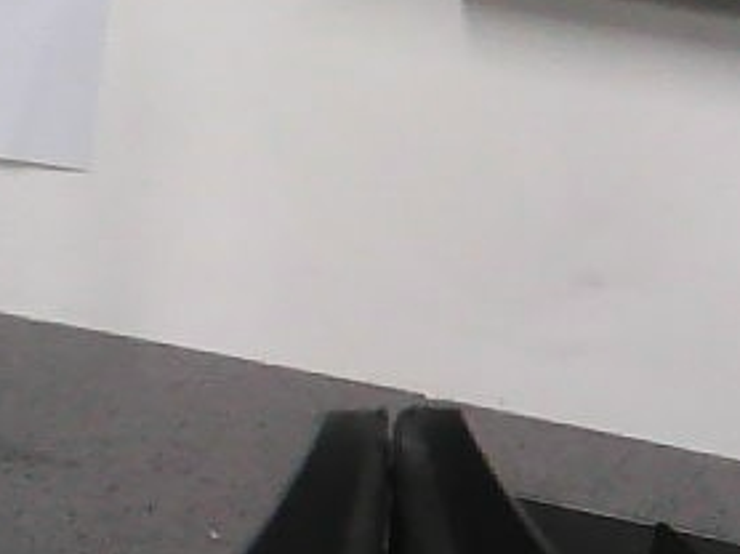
* **pixel (131, 65) depth value:** 32 in
* **distance from pixel (131, 65) to pixel (704, 368):** 16 in
* **depth of pixel (166, 424):** 31 in
* **depth at pixel (448, 334):** 33 in
* **measured depth of pixel (658, 379):** 33 in
* **distance camera to pixel (725, 270):** 32 in
* **pixel (49, 25) z distance from camera:** 32 in
* **depth to pixel (704, 368):** 33 in
